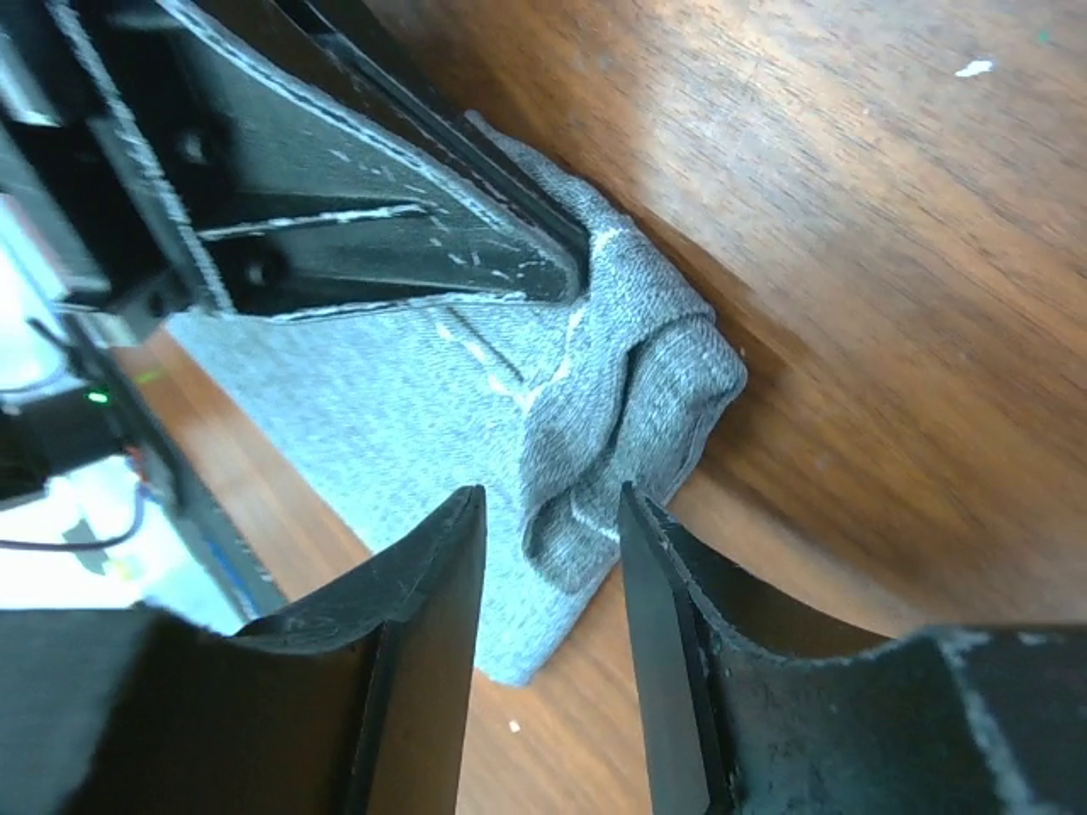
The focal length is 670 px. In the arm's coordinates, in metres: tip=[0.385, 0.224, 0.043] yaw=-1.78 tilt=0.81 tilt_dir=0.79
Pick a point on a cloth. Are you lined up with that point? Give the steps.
Cloth: at (549, 406)
Going straight down, the gripper lands at: (589, 474)
Offset right in the image ≈ -0.011 m
Offset up in the image ≈ 0.015 m
Image right, in the arm's axes = (cos(yaw), sin(yaw)) = (cos(-1.78), sin(-1.78)) = (-0.208, -0.978)
Image up, in the arm's axes = (-sin(yaw), cos(yaw)) = (0.978, -0.208)
Move = offset right × image right + offset up × image up = -0.011 × (-0.208, -0.978) + 0.015 × (0.978, -0.208) = (0.017, 0.008) m
New position = tip + move = (0.385, 0.224) + (0.017, 0.008) = (0.402, 0.232) m
Distance to move = √(0.017² + 0.008²) = 0.019 m
Lined up (within 0.02 m)? 0.019 < 0.02, so yes
